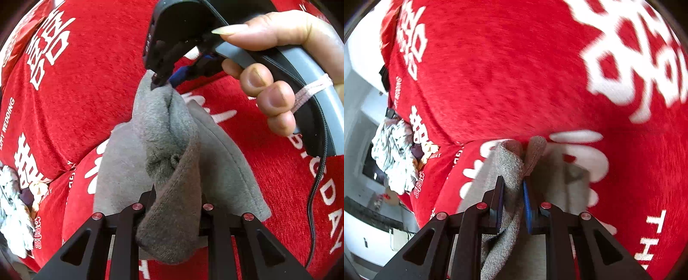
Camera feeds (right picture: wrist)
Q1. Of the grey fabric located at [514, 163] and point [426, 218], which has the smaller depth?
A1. the grey fabric located at [514, 163]

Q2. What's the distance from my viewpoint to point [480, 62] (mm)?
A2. around 148 millimeters

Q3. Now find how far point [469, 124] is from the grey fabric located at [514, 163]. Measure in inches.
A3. around 8.1 inches

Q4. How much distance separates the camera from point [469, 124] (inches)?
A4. around 11.2 inches

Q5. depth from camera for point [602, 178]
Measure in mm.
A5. around 154 millimeters

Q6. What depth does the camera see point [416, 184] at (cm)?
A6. around 67.4 centimeters

